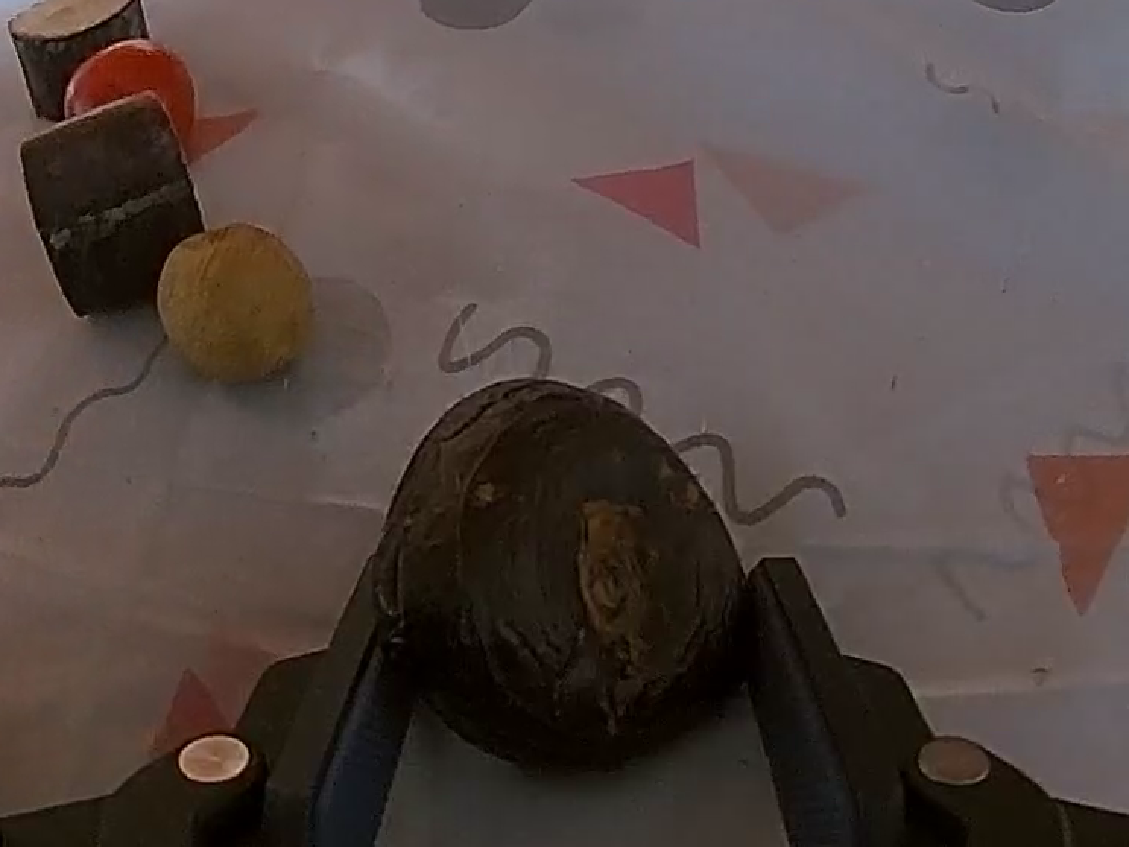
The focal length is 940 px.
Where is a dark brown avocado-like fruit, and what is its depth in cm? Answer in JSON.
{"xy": [561, 589], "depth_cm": 9.9}
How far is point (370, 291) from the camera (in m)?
0.161
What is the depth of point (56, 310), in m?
0.156
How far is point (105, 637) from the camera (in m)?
0.115
